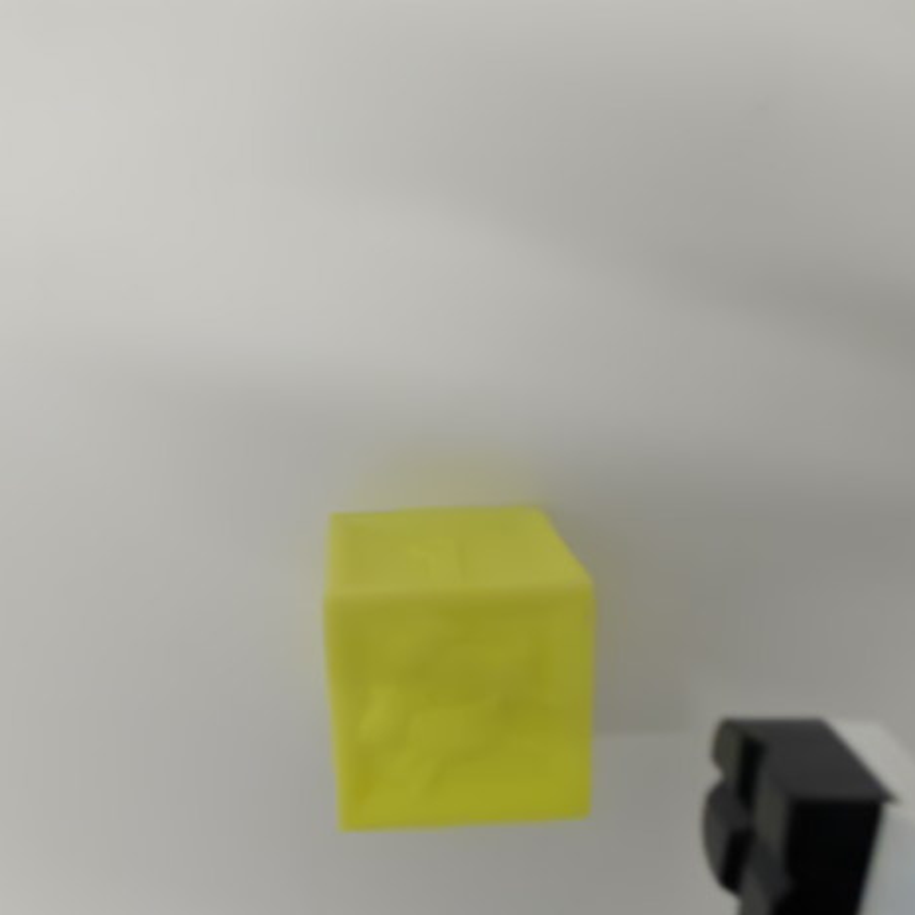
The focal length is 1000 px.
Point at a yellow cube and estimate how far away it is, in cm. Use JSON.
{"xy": [458, 610], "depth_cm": 19.7}
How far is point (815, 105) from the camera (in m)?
0.223
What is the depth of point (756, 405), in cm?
24.0
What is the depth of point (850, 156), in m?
0.226
